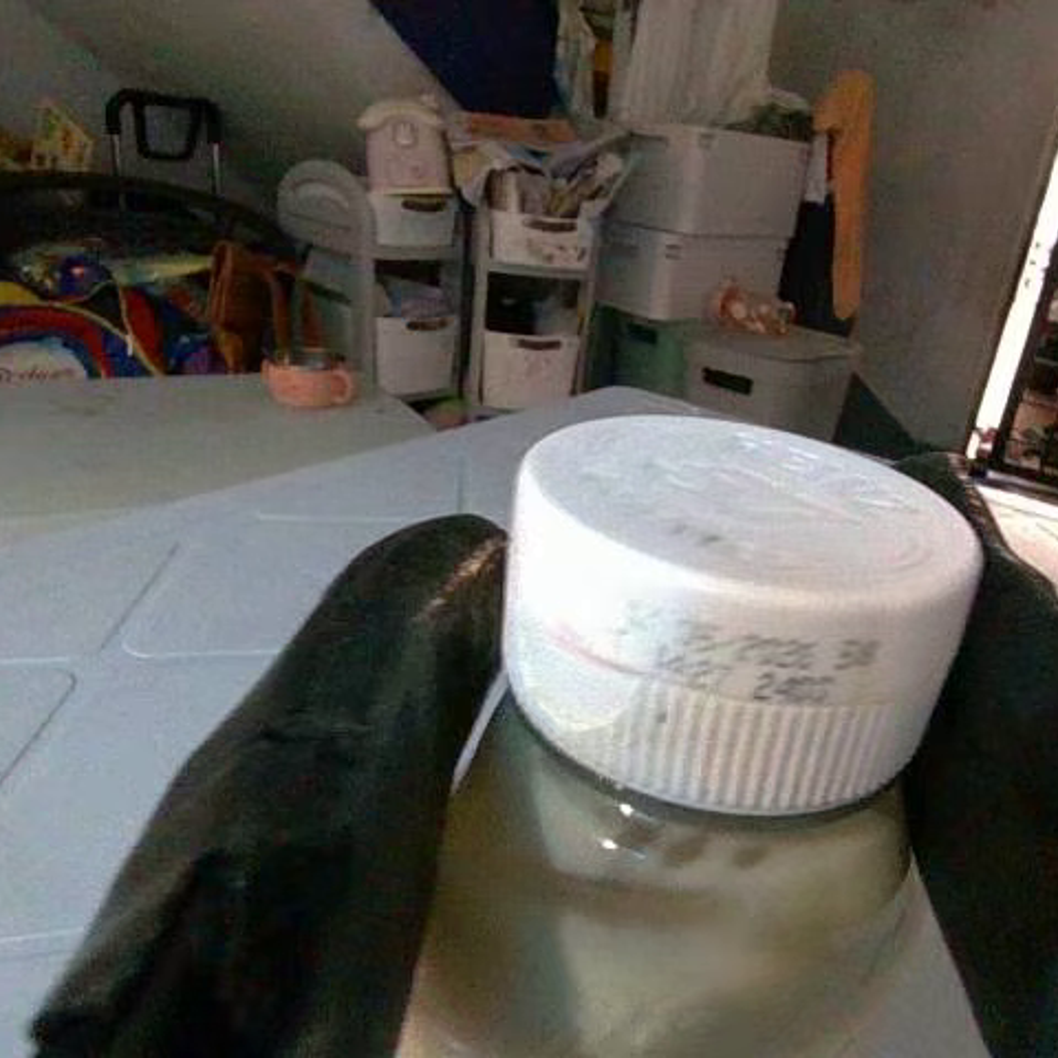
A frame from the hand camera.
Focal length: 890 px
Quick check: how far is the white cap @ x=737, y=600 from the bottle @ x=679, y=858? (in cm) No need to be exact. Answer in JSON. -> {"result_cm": 2}
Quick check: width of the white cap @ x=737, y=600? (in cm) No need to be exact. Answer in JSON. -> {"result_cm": 4}
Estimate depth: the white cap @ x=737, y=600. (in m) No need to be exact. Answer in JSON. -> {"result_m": 0.06}
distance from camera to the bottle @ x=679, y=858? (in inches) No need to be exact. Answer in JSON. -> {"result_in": 3}
